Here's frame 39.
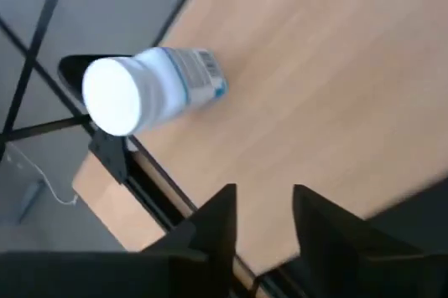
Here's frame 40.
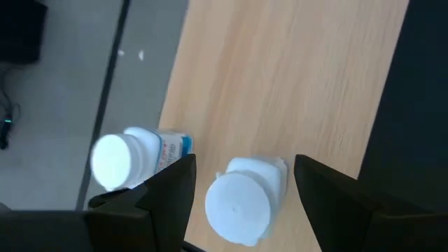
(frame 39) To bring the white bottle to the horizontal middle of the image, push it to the right.
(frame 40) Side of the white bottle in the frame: left.
